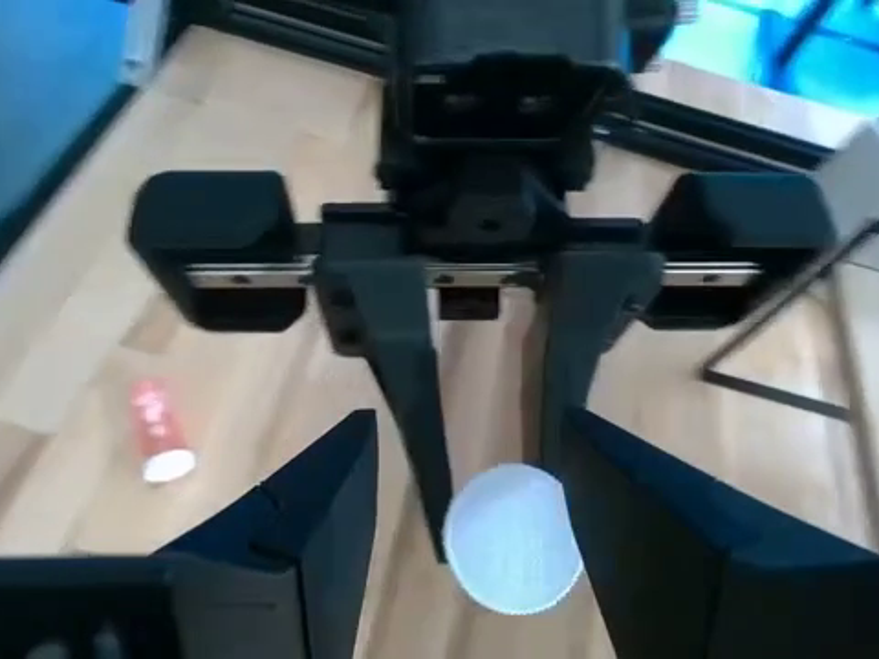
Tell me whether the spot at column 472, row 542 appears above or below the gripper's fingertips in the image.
Below
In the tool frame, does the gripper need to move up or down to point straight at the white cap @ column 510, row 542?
Down
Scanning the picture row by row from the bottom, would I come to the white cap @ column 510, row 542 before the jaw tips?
Yes
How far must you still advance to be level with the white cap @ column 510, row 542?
About 8 millimetres
